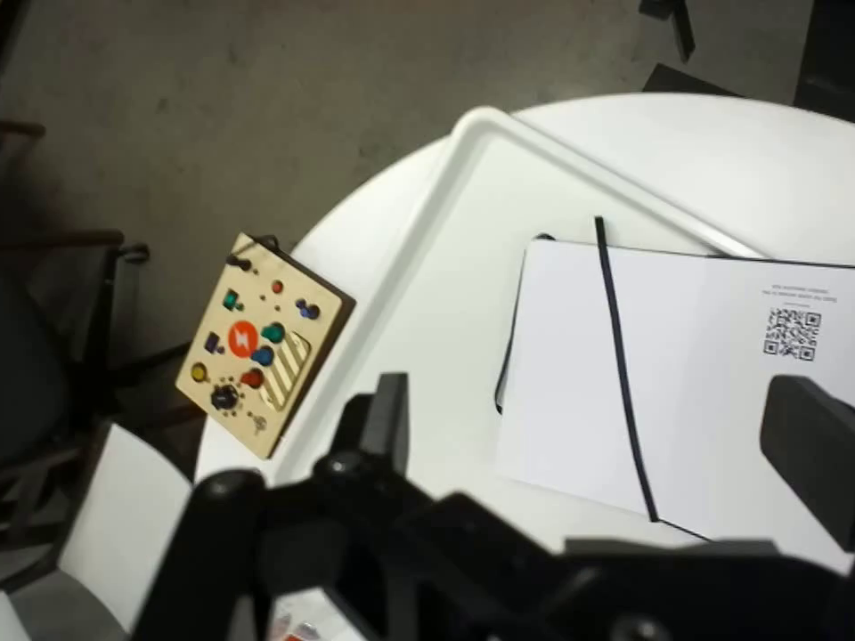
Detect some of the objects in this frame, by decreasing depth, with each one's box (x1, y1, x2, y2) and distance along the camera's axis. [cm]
wooden control box: [176, 234, 354, 458], 69.0 cm
white tray: [271, 108, 761, 548], 63.7 cm

